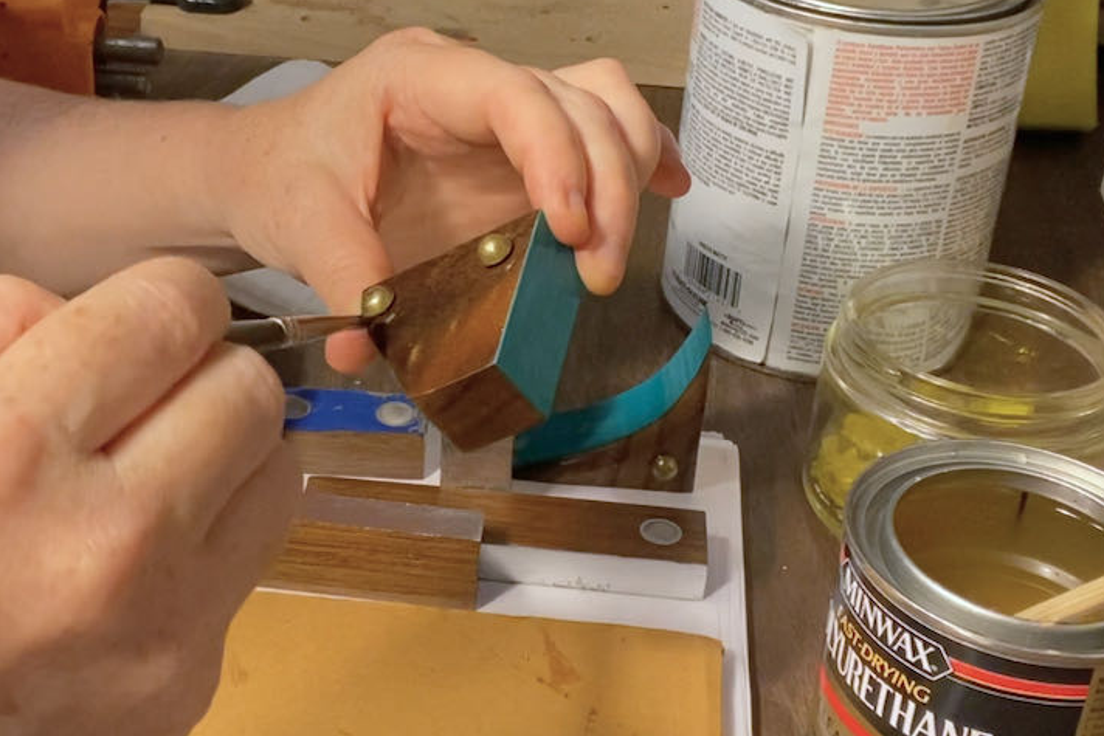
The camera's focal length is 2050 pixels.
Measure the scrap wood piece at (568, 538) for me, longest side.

~4.2 inches

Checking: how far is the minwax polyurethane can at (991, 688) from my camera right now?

~16.9 inches

